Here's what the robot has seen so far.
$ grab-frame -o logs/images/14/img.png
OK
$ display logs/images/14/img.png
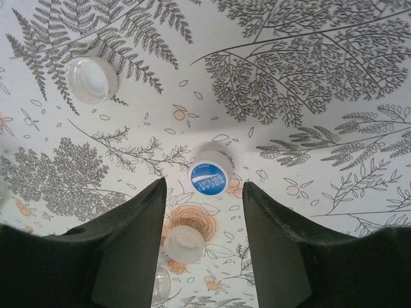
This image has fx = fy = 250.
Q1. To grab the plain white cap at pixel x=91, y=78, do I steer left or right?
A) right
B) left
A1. B

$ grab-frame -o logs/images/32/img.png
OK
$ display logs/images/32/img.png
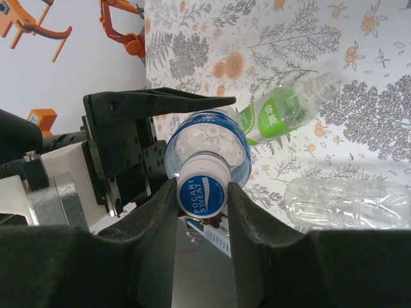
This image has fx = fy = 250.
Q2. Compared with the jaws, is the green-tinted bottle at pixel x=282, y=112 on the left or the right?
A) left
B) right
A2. B

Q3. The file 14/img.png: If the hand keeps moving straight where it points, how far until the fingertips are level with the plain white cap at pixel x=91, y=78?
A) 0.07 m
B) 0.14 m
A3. A

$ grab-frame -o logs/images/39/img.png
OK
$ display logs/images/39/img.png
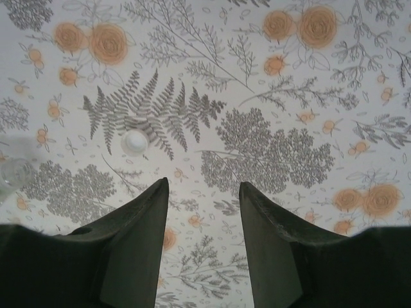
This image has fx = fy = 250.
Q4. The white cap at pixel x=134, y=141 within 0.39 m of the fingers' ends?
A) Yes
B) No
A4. A

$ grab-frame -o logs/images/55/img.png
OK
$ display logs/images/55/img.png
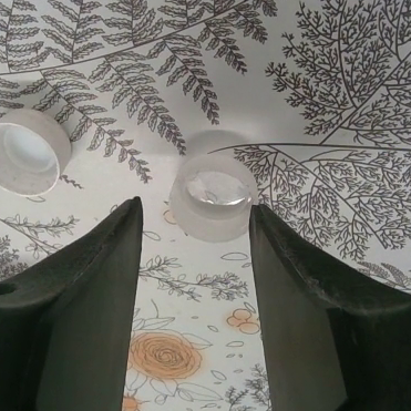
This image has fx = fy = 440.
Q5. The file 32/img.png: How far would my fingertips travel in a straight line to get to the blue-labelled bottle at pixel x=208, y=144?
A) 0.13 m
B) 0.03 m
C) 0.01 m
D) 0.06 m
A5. B

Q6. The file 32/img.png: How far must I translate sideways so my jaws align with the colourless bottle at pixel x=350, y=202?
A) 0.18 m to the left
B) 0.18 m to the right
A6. B

